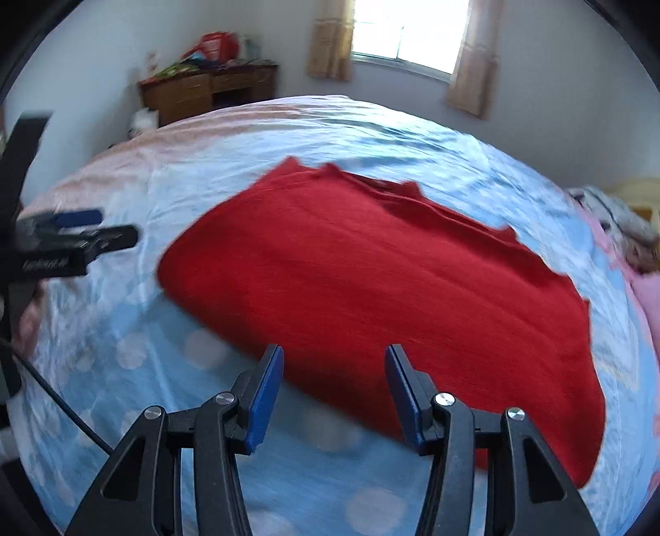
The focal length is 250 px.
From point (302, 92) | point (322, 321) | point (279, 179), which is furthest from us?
point (302, 92)

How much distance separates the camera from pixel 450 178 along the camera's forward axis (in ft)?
1.280

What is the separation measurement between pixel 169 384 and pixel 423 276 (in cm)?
18.9

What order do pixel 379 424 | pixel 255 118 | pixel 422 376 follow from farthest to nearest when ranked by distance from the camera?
pixel 255 118 > pixel 379 424 > pixel 422 376

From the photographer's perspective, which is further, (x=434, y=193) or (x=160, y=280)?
(x=434, y=193)

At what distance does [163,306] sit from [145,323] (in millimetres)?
19

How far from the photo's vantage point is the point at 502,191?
0.415 metres

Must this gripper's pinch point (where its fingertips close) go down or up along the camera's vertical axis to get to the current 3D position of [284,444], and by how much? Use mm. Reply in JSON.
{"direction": "down", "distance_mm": 45}

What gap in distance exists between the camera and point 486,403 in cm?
11.9

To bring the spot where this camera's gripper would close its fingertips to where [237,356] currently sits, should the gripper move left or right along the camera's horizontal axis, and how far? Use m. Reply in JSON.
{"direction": "left", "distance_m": 0.057}

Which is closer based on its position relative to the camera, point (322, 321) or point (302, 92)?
point (322, 321)

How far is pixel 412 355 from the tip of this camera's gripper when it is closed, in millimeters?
46

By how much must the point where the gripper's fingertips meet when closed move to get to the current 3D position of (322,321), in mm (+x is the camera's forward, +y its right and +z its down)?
(13, -6, -16)

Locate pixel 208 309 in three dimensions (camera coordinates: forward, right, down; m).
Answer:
(0.144, -0.076, 0.015)

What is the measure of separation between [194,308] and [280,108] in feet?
2.347

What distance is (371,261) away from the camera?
183 millimetres

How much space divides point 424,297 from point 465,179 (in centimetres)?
36.2

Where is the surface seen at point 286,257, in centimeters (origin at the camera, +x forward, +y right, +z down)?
(17.2, -3.1, -1.9)

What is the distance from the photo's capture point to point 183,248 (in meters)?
0.159

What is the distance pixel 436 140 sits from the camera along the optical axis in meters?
0.630

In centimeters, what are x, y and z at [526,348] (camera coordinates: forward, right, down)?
(14.4, 14.5, 4.7)

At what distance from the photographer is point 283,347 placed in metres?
0.132

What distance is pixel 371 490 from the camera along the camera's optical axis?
96 millimetres

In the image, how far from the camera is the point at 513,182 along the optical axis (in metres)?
0.508

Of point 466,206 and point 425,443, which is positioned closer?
point 425,443

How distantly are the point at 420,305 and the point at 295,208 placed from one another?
0.133 meters

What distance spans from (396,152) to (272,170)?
30.0cm
